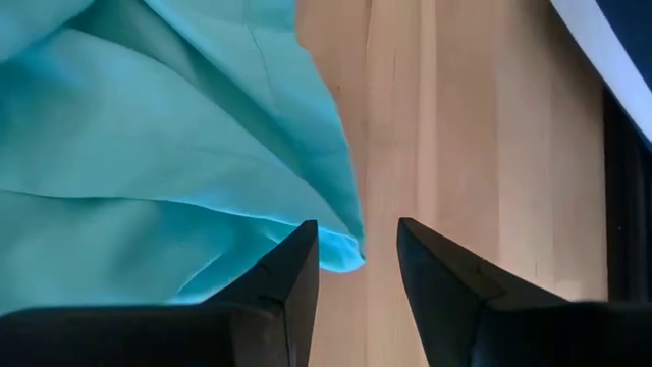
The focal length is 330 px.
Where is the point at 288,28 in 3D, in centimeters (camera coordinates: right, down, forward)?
(-1.9, -8.1, 17.1)

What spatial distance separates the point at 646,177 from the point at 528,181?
0.320ft

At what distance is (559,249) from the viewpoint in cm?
23.1

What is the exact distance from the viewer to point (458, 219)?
20.4cm

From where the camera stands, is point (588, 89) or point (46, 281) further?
point (588, 89)

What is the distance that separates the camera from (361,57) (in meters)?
0.186

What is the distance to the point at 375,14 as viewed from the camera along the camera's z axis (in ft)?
0.621

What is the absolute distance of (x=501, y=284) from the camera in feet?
0.209

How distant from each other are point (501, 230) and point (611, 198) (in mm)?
106

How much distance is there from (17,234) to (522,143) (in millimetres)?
279

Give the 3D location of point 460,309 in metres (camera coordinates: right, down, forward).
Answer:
(0.027, 0.025, 0.066)

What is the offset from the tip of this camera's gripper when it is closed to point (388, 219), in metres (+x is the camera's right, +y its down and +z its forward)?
(0.025, 0.002, 0.080)

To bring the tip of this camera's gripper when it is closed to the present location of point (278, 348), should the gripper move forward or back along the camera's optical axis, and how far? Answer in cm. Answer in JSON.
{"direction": "back", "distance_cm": 5.4}

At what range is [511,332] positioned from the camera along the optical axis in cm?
5.1

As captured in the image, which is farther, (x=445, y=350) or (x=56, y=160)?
(x=56, y=160)

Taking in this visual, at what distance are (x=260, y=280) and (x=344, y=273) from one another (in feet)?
0.398

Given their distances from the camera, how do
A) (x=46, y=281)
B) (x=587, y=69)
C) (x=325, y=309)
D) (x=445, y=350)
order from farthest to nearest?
(x=587, y=69) > (x=325, y=309) > (x=46, y=281) > (x=445, y=350)

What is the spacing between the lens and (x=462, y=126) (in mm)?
207

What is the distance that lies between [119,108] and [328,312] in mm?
143

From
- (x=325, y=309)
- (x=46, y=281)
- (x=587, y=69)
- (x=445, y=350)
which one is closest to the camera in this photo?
(x=445, y=350)

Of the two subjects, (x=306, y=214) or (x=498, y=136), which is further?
(x=498, y=136)

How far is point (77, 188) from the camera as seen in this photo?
0.463ft

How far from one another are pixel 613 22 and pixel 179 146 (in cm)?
24.5

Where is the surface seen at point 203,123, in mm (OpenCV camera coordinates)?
(-59, -29, 159)

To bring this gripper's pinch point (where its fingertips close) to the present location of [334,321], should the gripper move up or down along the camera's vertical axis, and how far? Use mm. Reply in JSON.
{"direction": "down", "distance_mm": 56}

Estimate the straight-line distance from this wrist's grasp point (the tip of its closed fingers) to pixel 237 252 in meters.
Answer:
0.078

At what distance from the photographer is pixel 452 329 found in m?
0.070
